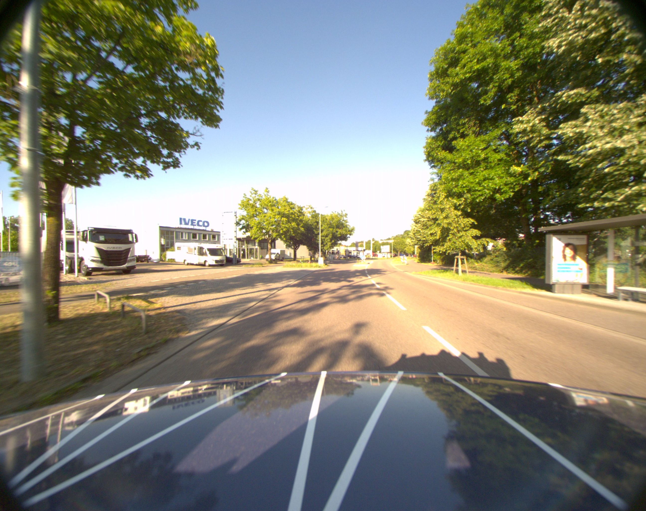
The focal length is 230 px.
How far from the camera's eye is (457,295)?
9.63 m

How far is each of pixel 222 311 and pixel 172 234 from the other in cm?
4028

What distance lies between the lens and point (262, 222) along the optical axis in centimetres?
2870

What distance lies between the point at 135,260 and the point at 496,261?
95.2 feet

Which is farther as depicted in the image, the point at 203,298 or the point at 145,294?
the point at 145,294

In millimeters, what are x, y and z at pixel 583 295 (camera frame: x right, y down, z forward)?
(10197, 1458, 8932)

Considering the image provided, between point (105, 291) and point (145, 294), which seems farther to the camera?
point (105, 291)

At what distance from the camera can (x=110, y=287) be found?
37.1ft

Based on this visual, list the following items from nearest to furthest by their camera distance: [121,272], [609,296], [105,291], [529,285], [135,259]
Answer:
[609,296] < [105,291] < [529,285] < [135,259] < [121,272]

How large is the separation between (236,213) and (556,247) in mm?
31748

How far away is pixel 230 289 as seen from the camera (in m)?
10.9

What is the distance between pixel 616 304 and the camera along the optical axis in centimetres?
734

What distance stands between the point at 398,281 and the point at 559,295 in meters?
7.20

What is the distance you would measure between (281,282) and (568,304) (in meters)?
12.2

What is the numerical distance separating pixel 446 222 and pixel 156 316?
14.4 metres

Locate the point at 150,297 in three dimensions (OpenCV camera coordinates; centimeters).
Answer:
(-666, 152, 871)

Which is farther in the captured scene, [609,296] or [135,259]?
[135,259]

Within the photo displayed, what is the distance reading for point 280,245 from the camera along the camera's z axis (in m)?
60.4

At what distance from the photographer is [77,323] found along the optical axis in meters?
5.13

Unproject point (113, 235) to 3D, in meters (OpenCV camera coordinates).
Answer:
(-15.85, -1.72, 17.05)

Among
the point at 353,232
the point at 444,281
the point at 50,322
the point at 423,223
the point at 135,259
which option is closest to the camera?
the point at 50,322

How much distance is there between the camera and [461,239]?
46.5 feet

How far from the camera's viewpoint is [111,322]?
5436 mm
